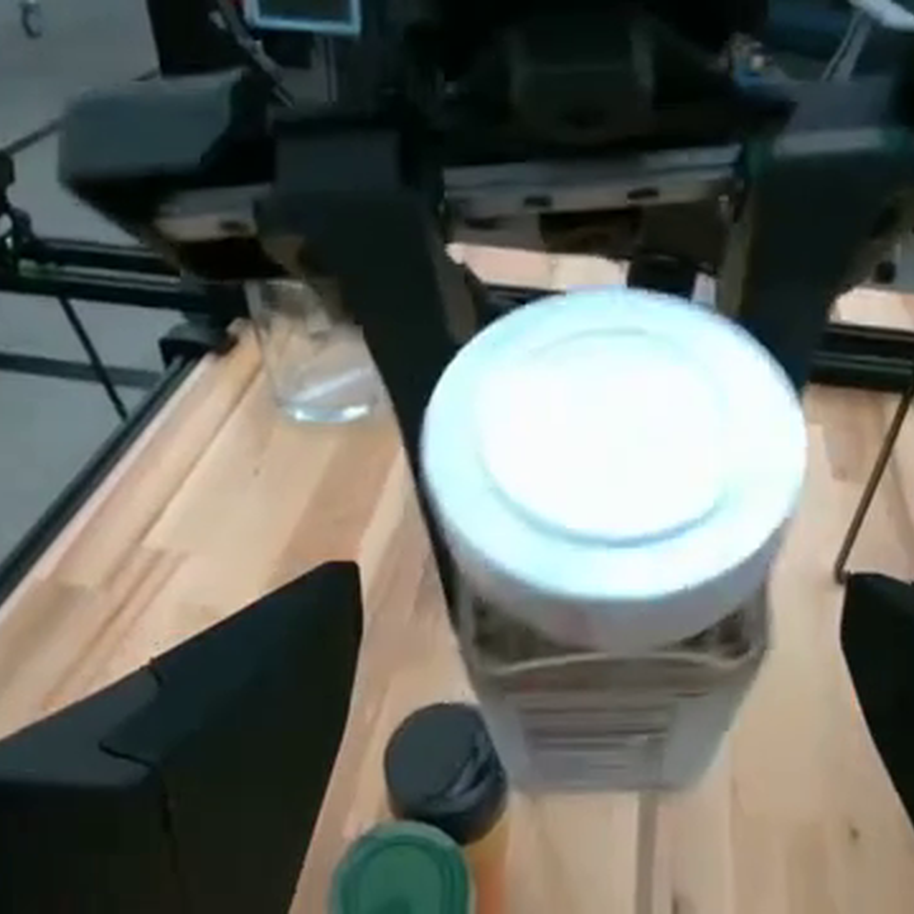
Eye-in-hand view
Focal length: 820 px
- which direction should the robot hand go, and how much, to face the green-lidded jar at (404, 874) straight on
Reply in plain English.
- 0.050m to the left and 0.158m down, roughly.
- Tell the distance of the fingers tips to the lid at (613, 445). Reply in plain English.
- My estimate: 0.025m.
